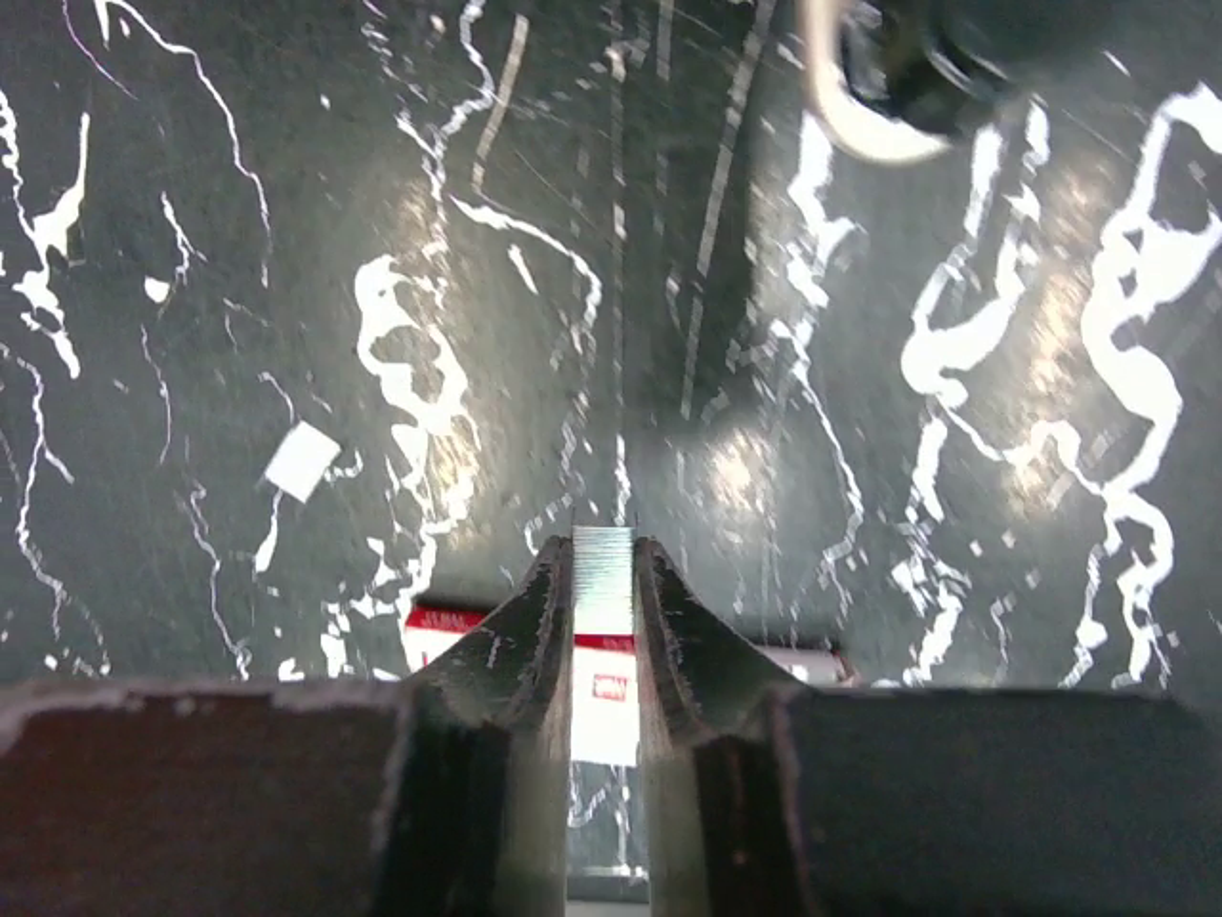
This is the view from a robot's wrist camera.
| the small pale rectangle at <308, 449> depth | 19.5 centimetres |
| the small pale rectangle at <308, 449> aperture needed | 1.3 centimetres |
